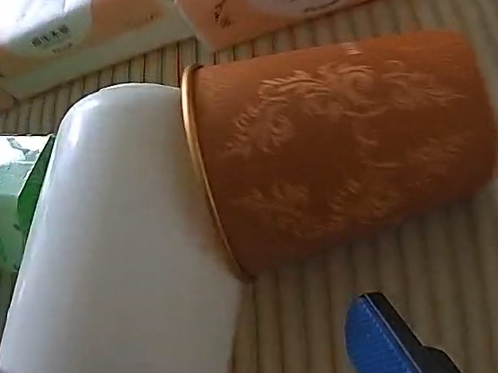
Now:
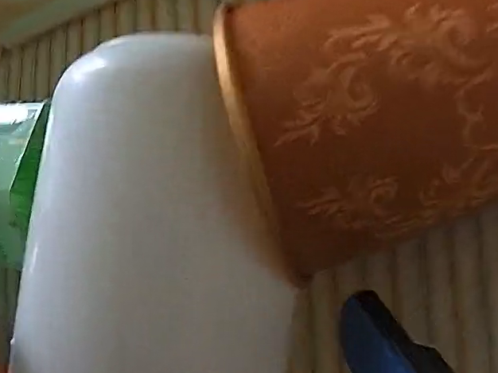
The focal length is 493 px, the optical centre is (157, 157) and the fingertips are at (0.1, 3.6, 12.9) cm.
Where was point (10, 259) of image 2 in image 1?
[9, 261]
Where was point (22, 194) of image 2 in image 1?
[26, 203]
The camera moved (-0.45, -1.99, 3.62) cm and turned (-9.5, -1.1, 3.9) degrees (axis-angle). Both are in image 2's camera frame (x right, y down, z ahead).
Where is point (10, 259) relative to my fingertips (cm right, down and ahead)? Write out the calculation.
Match in image 1: (9, 261)
Lens distortion: small
Corrected for the turn = (9, 261) rotated by (9.5, 1.1, -3.9) degrees = (27, 187)
Disparity in y = 187 - 259 = -72 px
Pixels from centre = 187 - 157 = 30 px
Depth = (focal length * move down - pixels from centre * move ahead) / disparity = (493 * (-1.99) - 30 * 3.62) / (-72) = (-981.07 - 108.6) / (-72) = -1089.67 / (-72) = 15.1 cm
Right of the camera: about -4.7 cm
Down from the camera: about 3.3 cm
From the fingertips = (right, down, depth) - fingertips = (-4.7, 3.3, 15.1) - (0.1, 3.6, 12.9) = (-4.8, -0.3, 2.2) cm
Would the fingertips close on that exact spot? no
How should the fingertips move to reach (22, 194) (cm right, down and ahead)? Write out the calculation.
Match in image 1: (26, 203)
Lens distortion: small
Corrected for the turn = (26, 203) rotated by (9.5, 1.1, -3.9) degrees = (37, 130)
Disparity in y = 130 - 194 = -64 px
Pixels from centre = 130 - 157 = -27 px
Depth = (focal length * move down - pixels from centre * move ahead) / disparity = (493 * (-1.99) - (-27) * 3.62) / (-64) = (-981.07 - (-97.74)) / (-64) = -883.33 / (-64) = 13.8 cm
Right of the camera = (x - centre x) * depth / focal length = (22 - 157) * 13.8 / 493 = -3.8 cm
Down from the camera = (y - centre y) * depth / focal length = (194 - 157) * 13.8 / 493 = 1.0 cm
From the fingertips = (right, down, depth) - fingertips = (-3.8, 1.0, 13.8) - (0.1, 3.6, 12.9) = (-3.9, -2.6, 0.9) cm
Would the fingertips close on that exact spot? no
